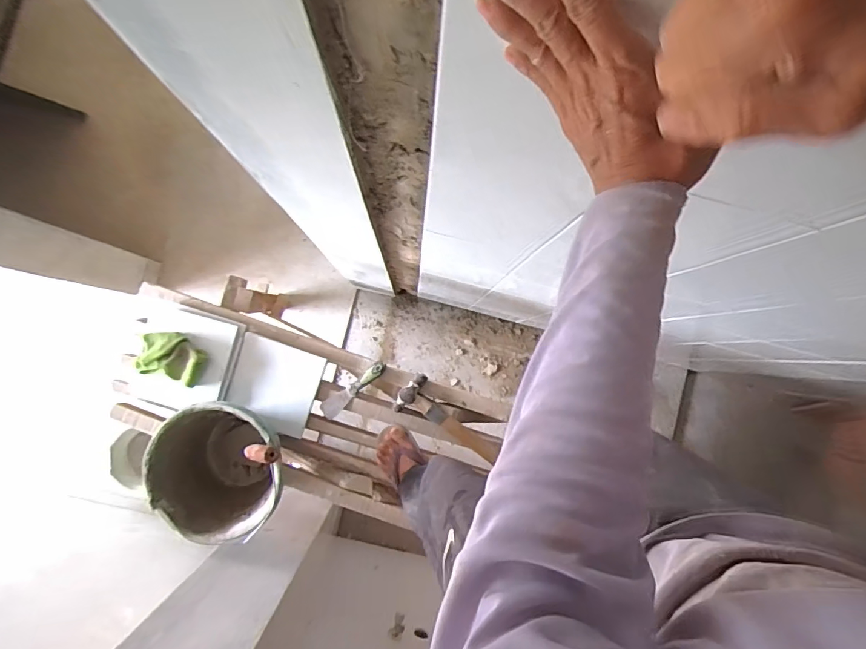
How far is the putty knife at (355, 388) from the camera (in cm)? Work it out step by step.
Edge pixels: (322, 414), (382, 363)
Actual size across the view: about 18.8 cm
Apparent size = sqrt((382 - 322)^2 + (414 - 363)^2) = 79 px
Focal length: about 470 px
Depth = focal length * actual size / apparent size = 470 * 18.8 / 79 = 111.8 cm
